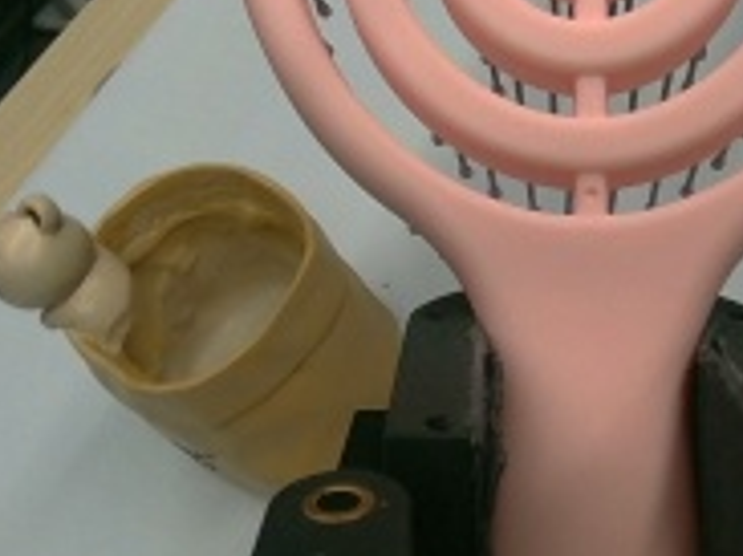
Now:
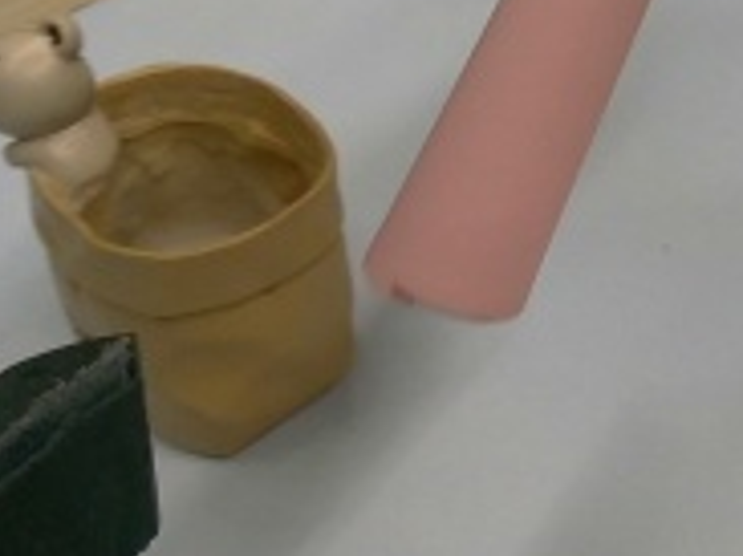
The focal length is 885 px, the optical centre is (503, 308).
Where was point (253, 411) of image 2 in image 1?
[335, 460]
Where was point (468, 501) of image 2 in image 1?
hidden
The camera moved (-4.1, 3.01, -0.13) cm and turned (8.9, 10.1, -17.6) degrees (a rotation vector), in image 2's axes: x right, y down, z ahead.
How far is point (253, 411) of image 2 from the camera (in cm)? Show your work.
Match in image 1: (335, 460)
Lens distortion: small
With the camera's turn undone = (335, 460) rotated by (-8.9, -10.1, 17.6) degrees = (94, 528)
Parallax in x = 94 - 253 = -159 px
Pixels from centre = 94 - 503 = -409 px
Depth = (focal length × move right - pixels from centre × move ahead) / parallax = (885 × (-4.1) - (-409) × (-0.13)) / (-159) = (-3628.5 - 53.17) / (-159) = -3681.67 / (-159) = 23.2 cm
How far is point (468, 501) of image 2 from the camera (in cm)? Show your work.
Match in image 1: hidden, so can't triangulate
Estimated depth ≈ 24.0 cm
